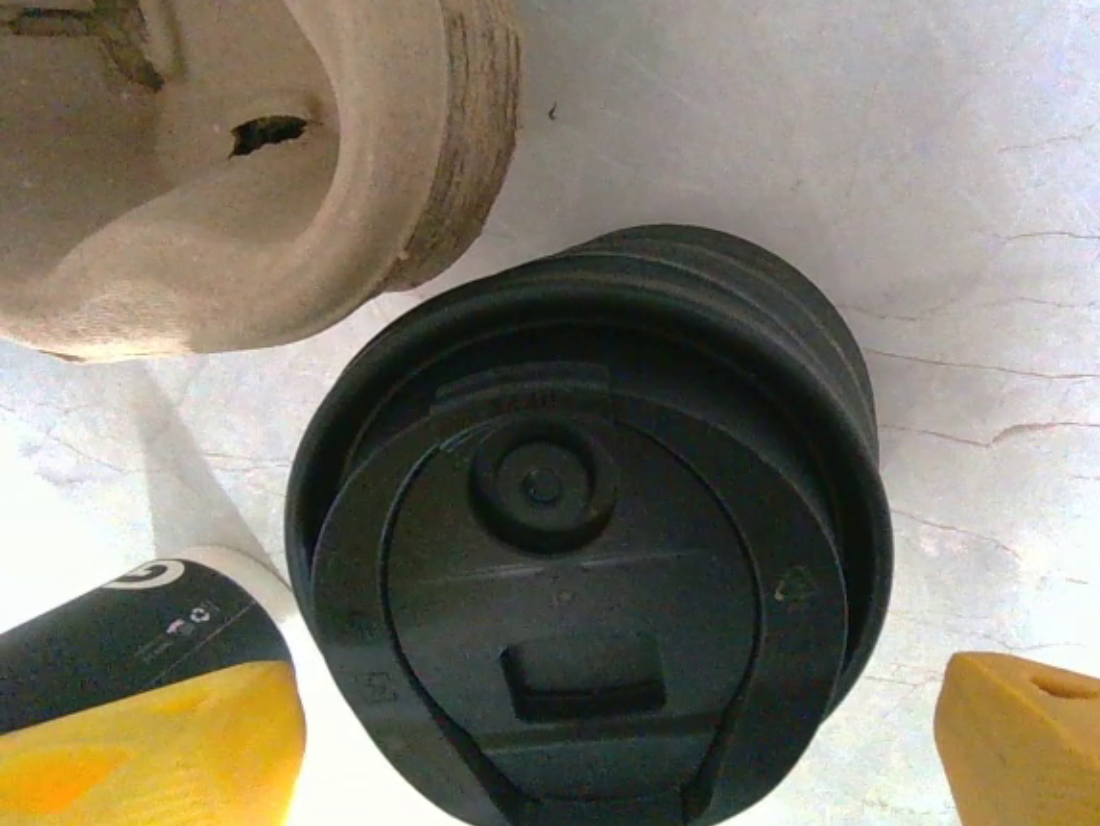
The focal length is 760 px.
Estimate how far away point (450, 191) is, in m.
0.106
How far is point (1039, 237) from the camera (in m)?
0.139
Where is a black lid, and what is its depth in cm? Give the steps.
Location: (590, 534)
Endpoints: (325, 652), (873, 459)
Span in pixels = √((873 - 325)² + (652 - 459)²) = 581 px
Real span ≈ 7.9 cm
Distance = focal length · real span / span in pixels = 760 · 7.9 / 581 = 10.3 cm
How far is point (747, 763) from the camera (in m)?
0.104
